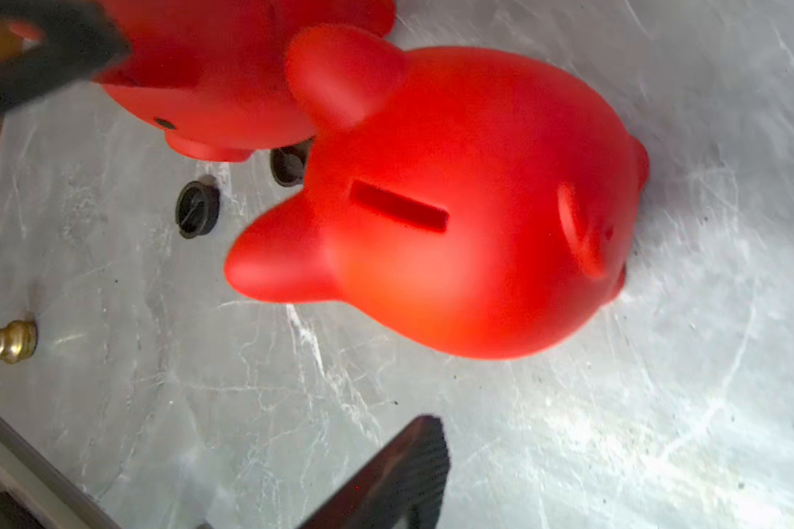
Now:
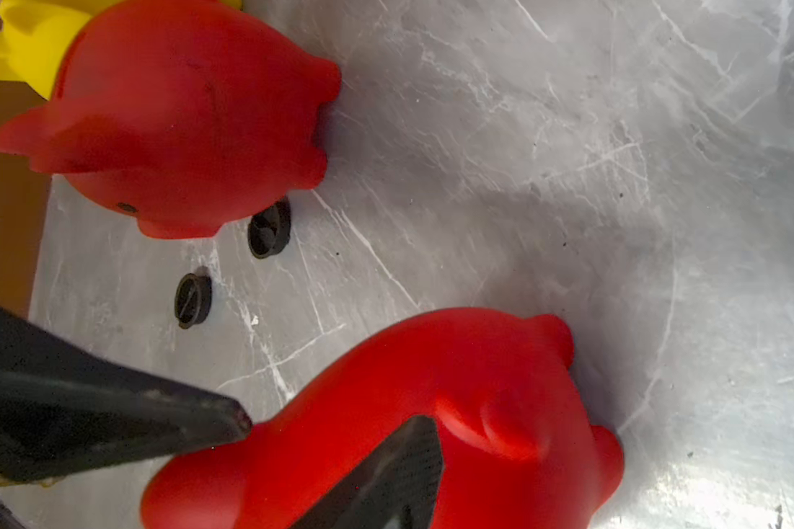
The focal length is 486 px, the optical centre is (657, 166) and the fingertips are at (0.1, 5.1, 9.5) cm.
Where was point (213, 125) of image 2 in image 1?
[268, 53]
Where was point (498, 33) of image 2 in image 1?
[589, 12]
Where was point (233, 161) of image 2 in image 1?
[280, 92]
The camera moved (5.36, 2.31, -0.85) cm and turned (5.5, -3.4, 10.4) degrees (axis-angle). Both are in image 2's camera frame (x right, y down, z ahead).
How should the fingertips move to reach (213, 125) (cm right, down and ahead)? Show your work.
Match in image 1: (268, 53)
Lens distortion: small
Corrected for the turn = (268, 53) rotated by (-5.5, 3.4, -10.4) degrees = (308, 170)
Disparity in x = 308 - 213 = 95 px
Pixels from centre = 308 - 657 = -349 px
Depth = (focal length * move right - pixels from centre * move ahead) / disparity = (486 * 5.36 - (-349) * (-0.85)) / 95 = (2604.96 - 296.65) / 95 = 2308.31 / 95 = 24.3 cm
Right of the camera = (x - centre x) * depth / focal length = (213 - 657) * 24.3 / 486 = -22.2 cm
Down from the camera = (y - centre y) * depth / focal length = (125 - 166) * 24.3 / 486 = -2.1 cm
Offset = (right, down, depth) - fingertips = (-22.2, -2.1, 24.3) - (0.1, 5.1, 9.5) = (-22.3, -7.2, 14.8) cm
Would closing now pinch that exact spot? no
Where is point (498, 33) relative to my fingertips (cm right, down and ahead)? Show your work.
Match in image 1: (589, 12)
Lens distortion: small
Corrected for the turn = (589, 12) rotated by (-5.5, 3.4, -10.4) degrees = (598, 74)
Disparity in x = 598 - 498 = 100 px
Pixels from centre = 598 - 657 = -59 px
Depth = (focal length * move right - pixels from centre * move ahead) / disparity = (486 * 5.36 - (-59) * (-0.85)) / 100 = (2604.96 - 50.15) / 100 = 2554.81 / 100 = 25.5 cm
Right of the camera ≈ -8.3 cm
Down from the camera ≈ -6.5 cm
Offset = (right, down, depth) - fingertips = (-8.3, -6.5, 25.5) - (0.1, 5.1, 9.5) = (-8.4, -11.6, 16.0) cm
Would closing now pinch that exact spot? no
